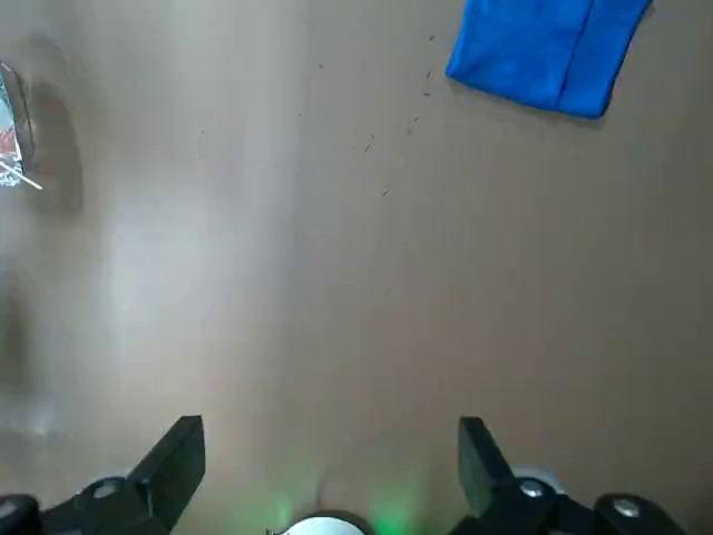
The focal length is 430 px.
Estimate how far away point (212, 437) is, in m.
0.63
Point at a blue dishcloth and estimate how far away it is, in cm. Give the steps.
Position in the image: (548, 55)
Endpoints: (463, 27), (622, 60)
Size in the image = √((622 − 463)² + (60 − 27)²) = 162 px
Actual size ≈ 17.0 cm
Depth = focal length × actual size ÷ size in the image = 430 × 17.0 ÷ 162 = 45.1 cm
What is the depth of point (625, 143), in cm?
47.3
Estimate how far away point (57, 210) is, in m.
0.53
